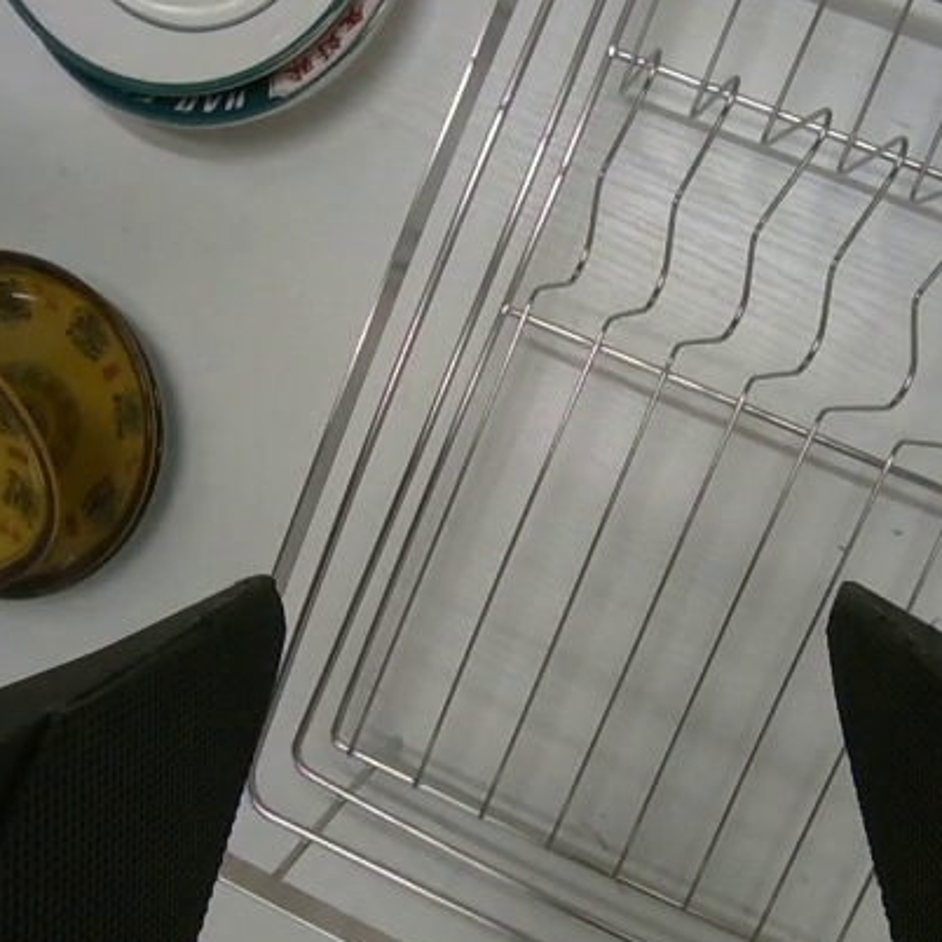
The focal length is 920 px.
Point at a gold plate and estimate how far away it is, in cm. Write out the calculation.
Position in the image: (52, 333)
Opposite edges: (3, 252), (98, 566)
Apparent size = √((98 − 3)² + (566 − 252)²) = 328 px
Real size ≈ 14.3 cm
Depth = focal length × real size / apparent size = 920 × 14.3 / 328 = 40.1 cm
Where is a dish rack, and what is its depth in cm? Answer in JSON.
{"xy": [821, 272], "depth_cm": 37.3}
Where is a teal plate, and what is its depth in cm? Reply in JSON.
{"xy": [338, 45], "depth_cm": 37.3}
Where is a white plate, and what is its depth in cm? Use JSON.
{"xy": [155, 5], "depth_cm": 38.6}
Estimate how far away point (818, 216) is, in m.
0.372
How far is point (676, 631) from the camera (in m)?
0.387
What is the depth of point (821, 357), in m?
0.374
